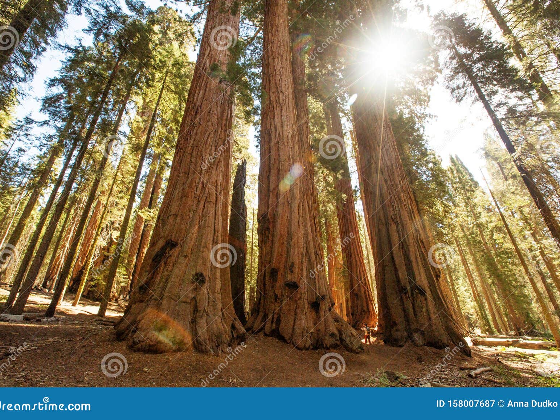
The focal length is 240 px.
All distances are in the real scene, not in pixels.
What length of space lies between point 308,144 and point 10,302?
9.35 meters

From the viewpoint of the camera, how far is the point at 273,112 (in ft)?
19.1

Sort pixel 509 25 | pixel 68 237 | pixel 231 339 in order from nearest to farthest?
pixel 231 339, pixel 509 25, pixel 68 237

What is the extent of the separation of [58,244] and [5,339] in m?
9.18

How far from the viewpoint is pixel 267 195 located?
5197 millimetres

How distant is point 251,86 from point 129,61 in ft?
15.2

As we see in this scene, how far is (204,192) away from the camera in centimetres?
378

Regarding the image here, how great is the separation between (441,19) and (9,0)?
1561cm

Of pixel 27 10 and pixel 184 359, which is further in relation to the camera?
pixel 27 10

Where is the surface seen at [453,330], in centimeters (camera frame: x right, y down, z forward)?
(332, 231, 455)

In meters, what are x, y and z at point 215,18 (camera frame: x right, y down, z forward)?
(-1.50, -4.40, 5.41)

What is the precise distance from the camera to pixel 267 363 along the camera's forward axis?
313cm

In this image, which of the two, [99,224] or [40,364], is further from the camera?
[99,224]

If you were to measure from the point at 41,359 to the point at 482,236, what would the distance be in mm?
26762

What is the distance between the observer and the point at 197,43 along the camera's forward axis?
26.3 ft

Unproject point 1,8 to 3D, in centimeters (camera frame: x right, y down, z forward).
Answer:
(-774, -560, 649)

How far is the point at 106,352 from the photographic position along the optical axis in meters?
2.55

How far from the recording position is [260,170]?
553 cm

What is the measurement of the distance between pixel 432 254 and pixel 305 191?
3.40 metres

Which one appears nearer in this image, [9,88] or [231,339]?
[231,339]

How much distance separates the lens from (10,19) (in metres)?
6.72

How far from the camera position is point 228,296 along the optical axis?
3.88 meters

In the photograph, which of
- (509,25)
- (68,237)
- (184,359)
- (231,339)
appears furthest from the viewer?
(68,237)
